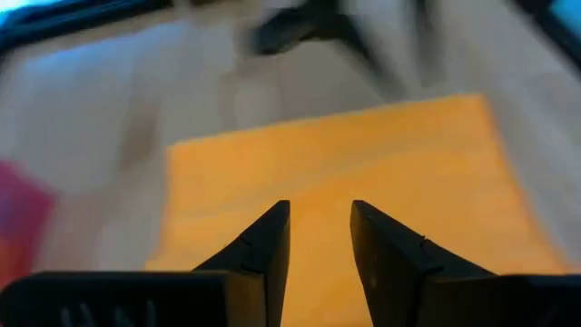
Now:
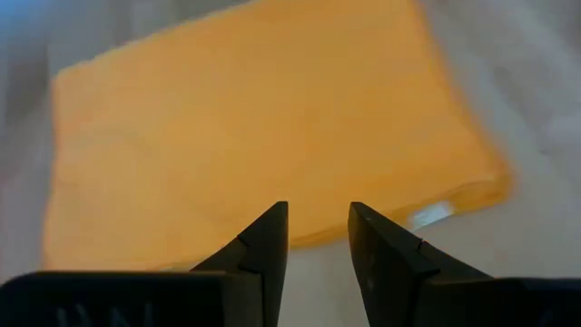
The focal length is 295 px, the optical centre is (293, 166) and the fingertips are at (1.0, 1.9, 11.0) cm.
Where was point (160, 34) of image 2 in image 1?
[263, 129]
